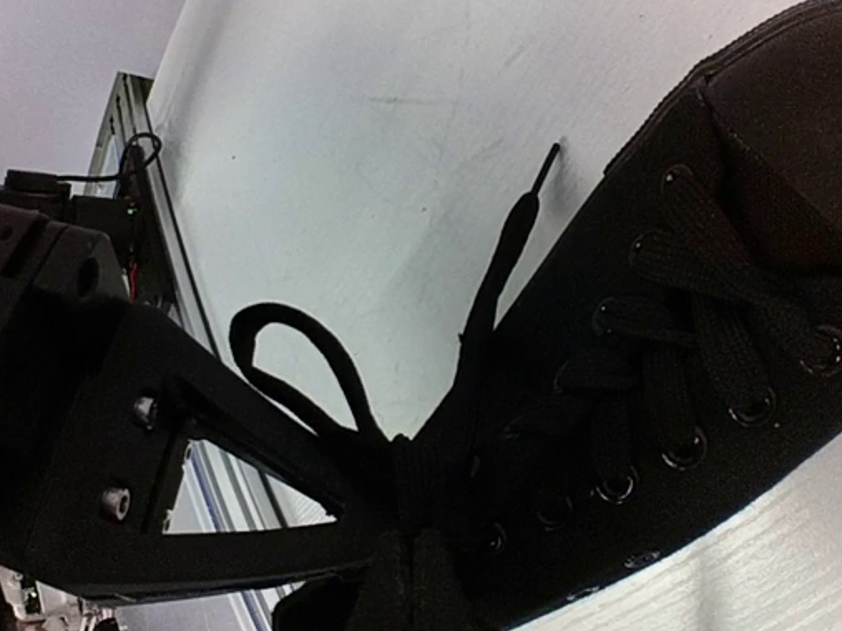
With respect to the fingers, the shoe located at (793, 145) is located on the right.
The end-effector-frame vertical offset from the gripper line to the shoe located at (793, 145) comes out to 66 mm up.
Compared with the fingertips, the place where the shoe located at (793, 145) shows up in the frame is higher.
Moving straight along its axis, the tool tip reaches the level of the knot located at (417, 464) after 32 mm.
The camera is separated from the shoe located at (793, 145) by 94 mm.
